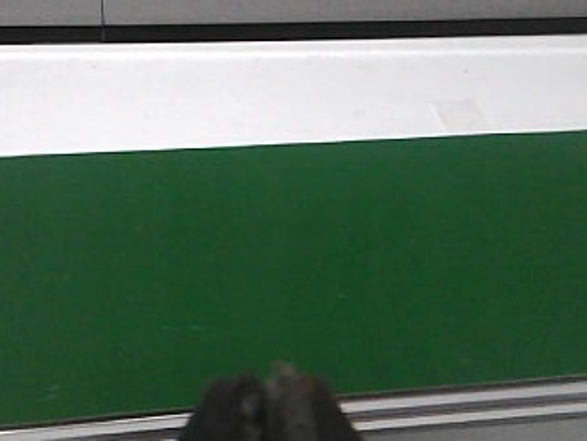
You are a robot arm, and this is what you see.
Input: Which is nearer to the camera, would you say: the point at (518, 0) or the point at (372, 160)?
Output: the point at (372, 160)
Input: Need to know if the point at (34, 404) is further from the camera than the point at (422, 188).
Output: no
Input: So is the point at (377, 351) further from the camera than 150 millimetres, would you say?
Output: yes
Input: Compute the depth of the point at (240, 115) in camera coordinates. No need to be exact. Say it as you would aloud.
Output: five hundred eighty-five millimetres
